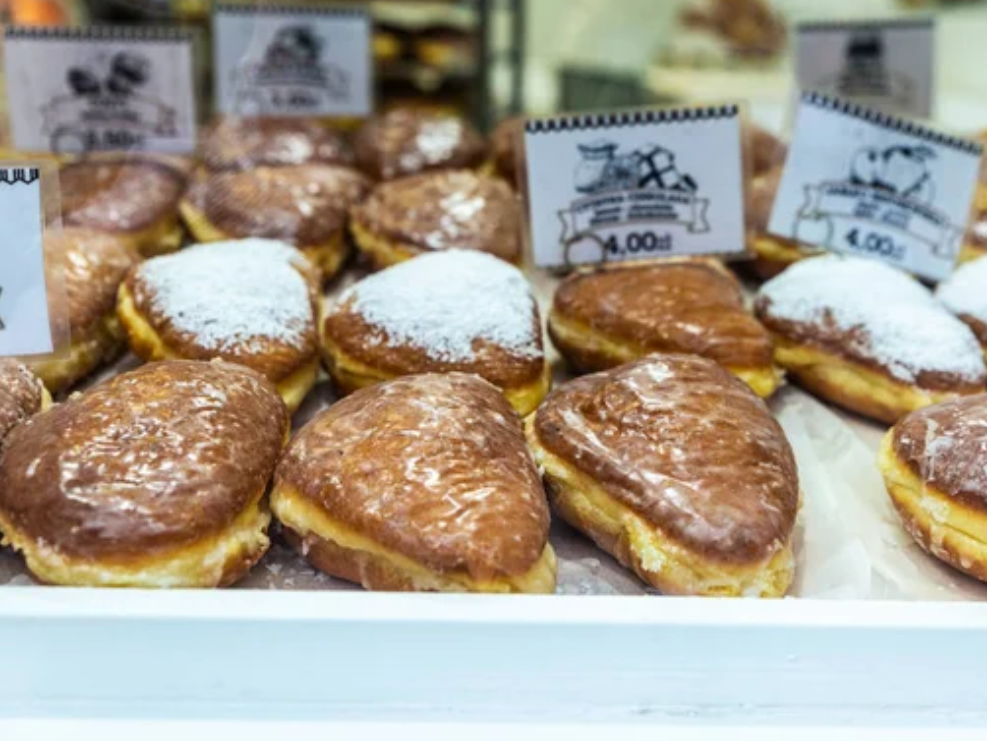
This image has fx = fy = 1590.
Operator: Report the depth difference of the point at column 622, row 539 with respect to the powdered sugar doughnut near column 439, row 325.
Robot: Roughly -3.3in.
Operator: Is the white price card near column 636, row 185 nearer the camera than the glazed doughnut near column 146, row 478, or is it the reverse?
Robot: The glazed doughnut.
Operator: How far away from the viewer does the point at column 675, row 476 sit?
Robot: Roughly 20.4in.
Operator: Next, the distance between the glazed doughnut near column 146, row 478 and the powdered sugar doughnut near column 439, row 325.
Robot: Roughly 5.8in.
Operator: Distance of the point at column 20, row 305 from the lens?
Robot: Roughly 21.1in.
